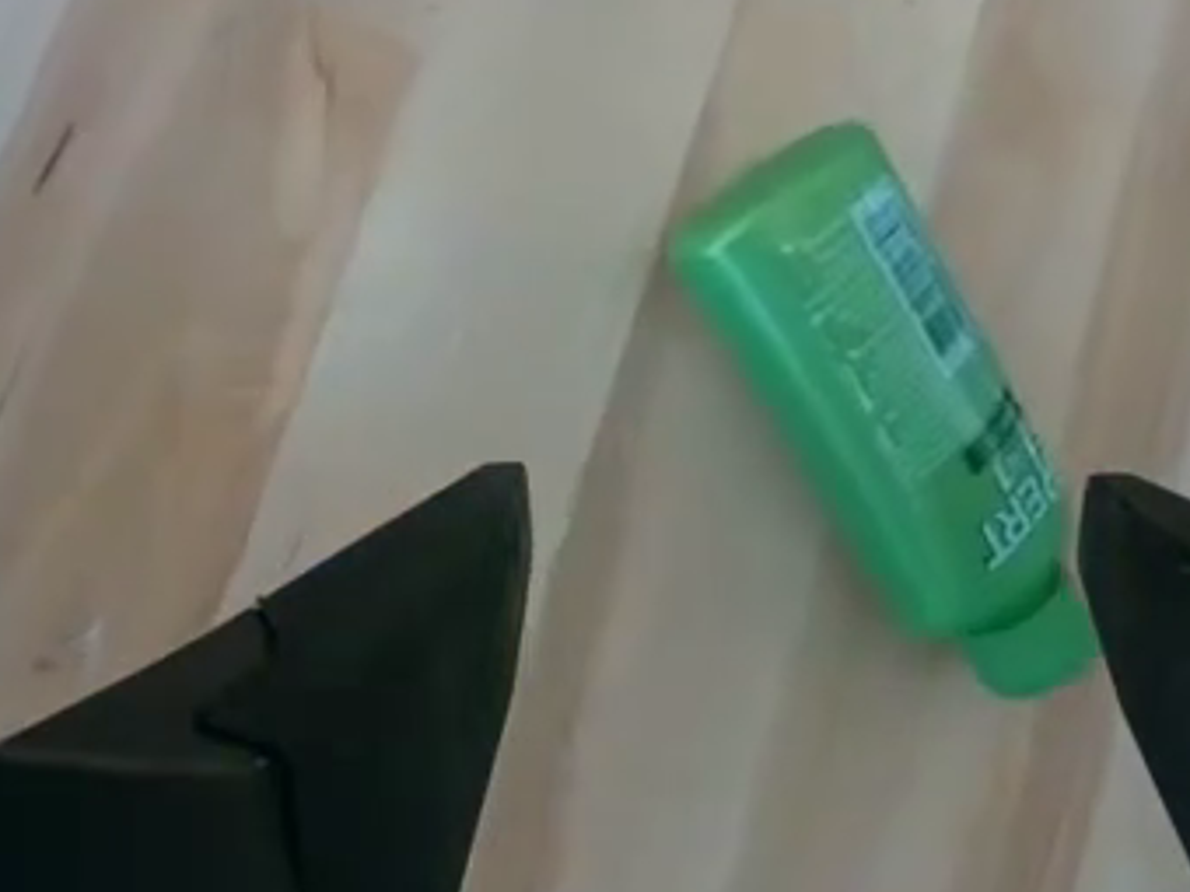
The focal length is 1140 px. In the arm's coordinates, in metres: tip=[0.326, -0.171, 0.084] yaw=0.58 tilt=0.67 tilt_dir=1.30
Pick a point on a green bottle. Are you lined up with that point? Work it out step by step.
Green bottle: at (810, 267)
Going straight down, the gripper lands at: (529, 476)
Gap right in the image ≈ 0.032 m
Gap up in the image ≈ 0.031 m
Image right, in the arm's axes = (cos(yaw), sin(yaw)) = (cos(0.58), sin(0.58)) = (0.836, 0.548)
Image up, in the arm's axes = (-sin(yaw), cos(yaw)) = (-0.548, 0.836)
Move = gap right * image right + gap up * image up = 0.032 * (0.836, 0.548) + 0.031 * (-0.548, 0.836) = (0.010, 0.043) m
Goal = tip + move = (0.326, -0.171) + (0.010, 0.043) = (0.336, -0.128) m
Distance to move = sqrt(0.010^2 + 0.043^2) = 0.044 m
Lined up (within 0.02 m)? 0.044 >= 0.02, so no
